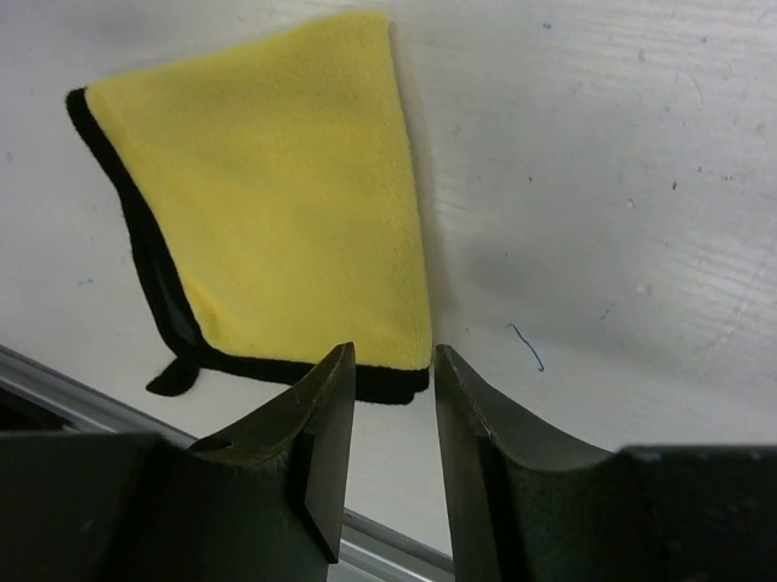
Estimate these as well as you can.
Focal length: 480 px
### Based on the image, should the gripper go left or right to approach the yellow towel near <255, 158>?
left

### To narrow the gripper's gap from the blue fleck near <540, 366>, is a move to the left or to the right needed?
right

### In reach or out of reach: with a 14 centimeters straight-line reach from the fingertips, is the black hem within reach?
Yes

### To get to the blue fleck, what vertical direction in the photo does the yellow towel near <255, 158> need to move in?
down

